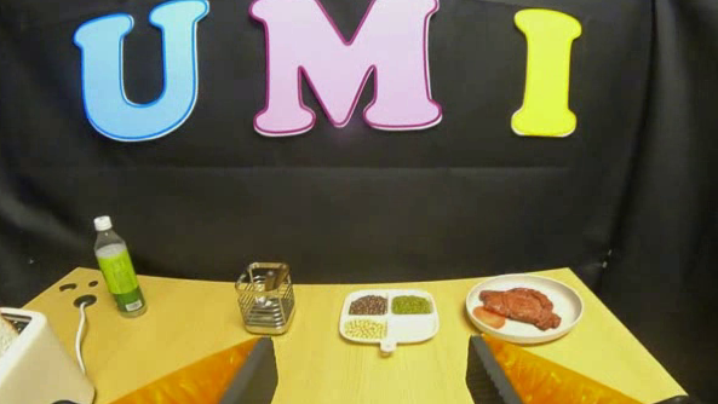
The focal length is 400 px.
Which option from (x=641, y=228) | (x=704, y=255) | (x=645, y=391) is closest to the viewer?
(x=645, y=391)

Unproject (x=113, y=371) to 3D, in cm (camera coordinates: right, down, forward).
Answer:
(-38.8, 31.0, 48.0)

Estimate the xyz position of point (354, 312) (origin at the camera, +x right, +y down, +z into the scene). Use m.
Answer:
(-0.010, 0.218, 0.658)

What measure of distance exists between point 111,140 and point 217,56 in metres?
0.326

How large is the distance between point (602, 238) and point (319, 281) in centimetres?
69.9

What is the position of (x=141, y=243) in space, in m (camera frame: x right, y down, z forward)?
(-0.513, 0.118, 0.832)

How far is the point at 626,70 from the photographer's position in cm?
71.6

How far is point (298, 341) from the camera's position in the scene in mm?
606

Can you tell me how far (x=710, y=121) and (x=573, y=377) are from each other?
2.944ft

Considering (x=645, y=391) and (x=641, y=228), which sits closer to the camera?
(x=645, y=391)

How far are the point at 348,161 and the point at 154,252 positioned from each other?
0.516 m

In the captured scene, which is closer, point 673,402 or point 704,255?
point 673,402

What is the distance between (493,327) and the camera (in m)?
0.572

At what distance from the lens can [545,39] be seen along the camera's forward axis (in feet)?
2.284

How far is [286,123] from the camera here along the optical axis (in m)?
0.747

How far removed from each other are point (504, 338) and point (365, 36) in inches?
25.69

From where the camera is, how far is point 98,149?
759mm

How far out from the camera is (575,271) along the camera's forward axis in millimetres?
883

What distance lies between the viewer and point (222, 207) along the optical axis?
804 mm

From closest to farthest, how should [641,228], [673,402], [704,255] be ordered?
[673,402]
[704,255]
[641,228]

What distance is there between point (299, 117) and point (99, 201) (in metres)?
0.538

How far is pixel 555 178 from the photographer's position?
797 millimetres

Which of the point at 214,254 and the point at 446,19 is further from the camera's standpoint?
the point at 214,254
